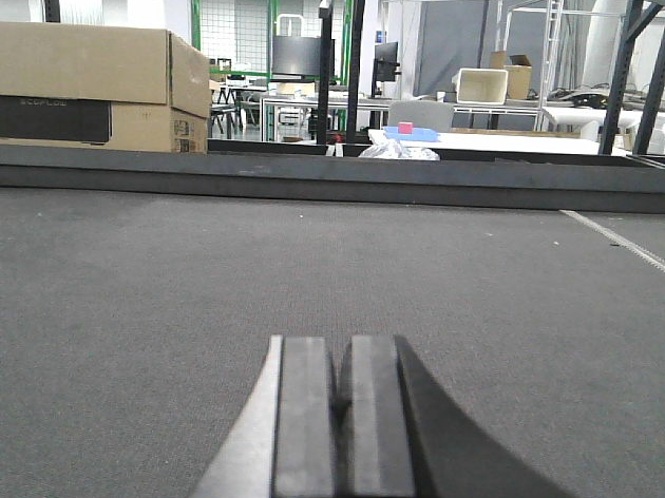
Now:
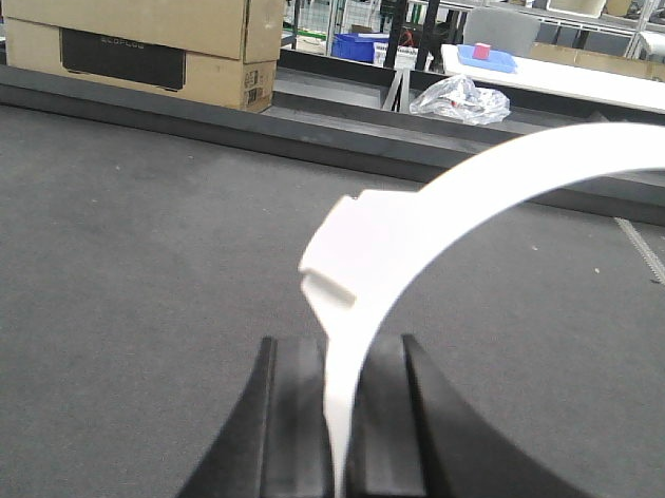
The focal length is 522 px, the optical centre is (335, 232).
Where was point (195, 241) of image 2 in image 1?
[128, 258]
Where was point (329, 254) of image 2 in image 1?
moved
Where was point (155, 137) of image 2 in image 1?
[82, 193]
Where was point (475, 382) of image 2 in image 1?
[456, 331]
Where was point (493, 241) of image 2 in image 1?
[448, 233]
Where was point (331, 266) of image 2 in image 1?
moved
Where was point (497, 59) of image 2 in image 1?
[420, 133]
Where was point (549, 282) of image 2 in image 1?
[511, 255]
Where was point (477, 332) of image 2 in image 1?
[449, 295]
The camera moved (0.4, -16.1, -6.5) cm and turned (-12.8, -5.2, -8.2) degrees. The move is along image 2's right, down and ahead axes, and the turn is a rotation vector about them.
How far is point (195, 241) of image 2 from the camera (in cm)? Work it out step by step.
Match in image 1: (128, 258)
Lens distortion: small
With the camera's turn undone = (128, 258) rotated by (12.8, 5.2, 8.2) degrees = (184, 115)
Disparity in y = 115 - 241 = -126 px
Pixels from centre = 115 - 232 = -117 px
Depth = (focal length × move down - pixels from centre × move ahead) / disparity = (522 × (-16.1) - (-117) × (-6.5)) / (-126) = (-8404.2 - 760.5) / (-126) = -9164.7 / (-126) = 72.7 cm
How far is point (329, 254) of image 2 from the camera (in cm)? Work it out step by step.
Match in image 1: it moved, so can't triangulate
Depth ≈ 11.3 cm
